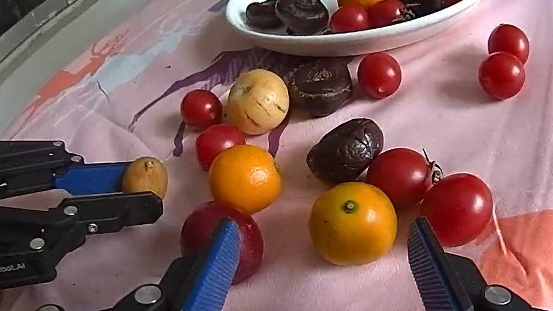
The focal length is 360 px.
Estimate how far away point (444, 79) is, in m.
0.236
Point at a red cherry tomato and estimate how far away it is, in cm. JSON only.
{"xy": [500, 72], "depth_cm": 19.8}
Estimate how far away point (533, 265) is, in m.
0.128
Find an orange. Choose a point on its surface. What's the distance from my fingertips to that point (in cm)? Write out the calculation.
Where the fingertips would meet: pixel (328, 233), depth ≈ 12.9 cm
Orange: pixel (245, 179), depth ≈ 17.3 cm
Ahead = object depth - fingertip depth = 17.3 - 12.9 = 4.4 cm
Right of the fingertips ≈ -4.0 cm
Down from the fingertips ≈ -1.4 cm
Straight-line distance = √(ahead² + right² + down²) = √(4.4² + (-4.0)² + (-1.4)²) = 6.1 cm
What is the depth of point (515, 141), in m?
0.182
